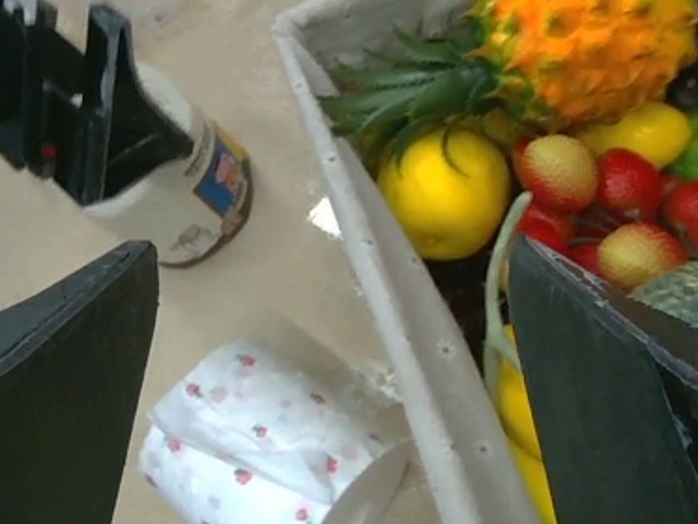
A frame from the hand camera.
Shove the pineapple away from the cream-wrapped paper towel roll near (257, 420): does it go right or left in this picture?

right

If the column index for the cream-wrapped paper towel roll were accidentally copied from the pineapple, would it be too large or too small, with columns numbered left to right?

too large

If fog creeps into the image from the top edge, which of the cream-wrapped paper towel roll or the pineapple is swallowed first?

the pineapple

